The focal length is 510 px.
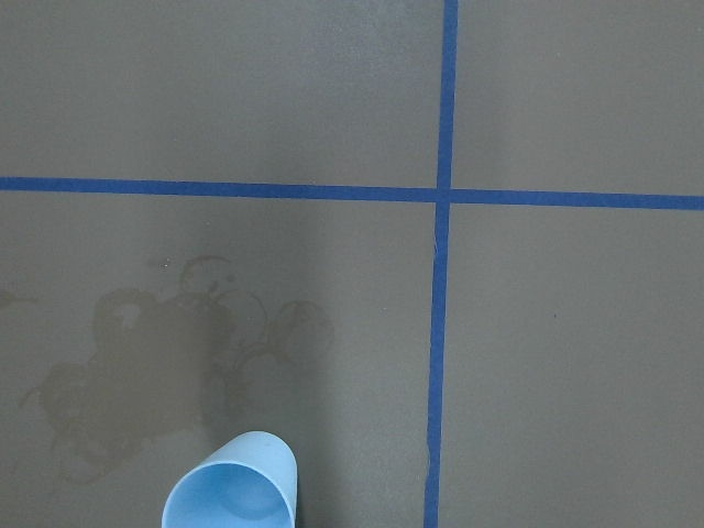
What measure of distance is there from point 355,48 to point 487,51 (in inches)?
3.70

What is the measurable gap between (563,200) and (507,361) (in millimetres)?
121

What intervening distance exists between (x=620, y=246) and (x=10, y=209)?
0.444 metres

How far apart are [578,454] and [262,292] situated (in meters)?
0.256

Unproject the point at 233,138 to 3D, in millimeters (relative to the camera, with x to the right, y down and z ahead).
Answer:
(-86, -90, 367)

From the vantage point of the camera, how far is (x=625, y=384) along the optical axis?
36.2 cm

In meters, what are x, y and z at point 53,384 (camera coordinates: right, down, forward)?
(-0.221, 0.090, 0.374)

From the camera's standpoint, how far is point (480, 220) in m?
0.363

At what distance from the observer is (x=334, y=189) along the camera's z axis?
36.6 cm

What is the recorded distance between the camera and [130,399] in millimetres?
373

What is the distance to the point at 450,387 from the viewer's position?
1.200ft

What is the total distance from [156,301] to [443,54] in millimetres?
273

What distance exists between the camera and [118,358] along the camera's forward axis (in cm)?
37.2

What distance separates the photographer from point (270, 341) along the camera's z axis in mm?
369

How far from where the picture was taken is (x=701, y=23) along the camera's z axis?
0.356 metres

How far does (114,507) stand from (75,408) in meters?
0.079

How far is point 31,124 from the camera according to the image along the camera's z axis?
37.1 centimetres

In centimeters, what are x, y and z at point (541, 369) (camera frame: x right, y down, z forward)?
(13.6, 7.7, 36.4)
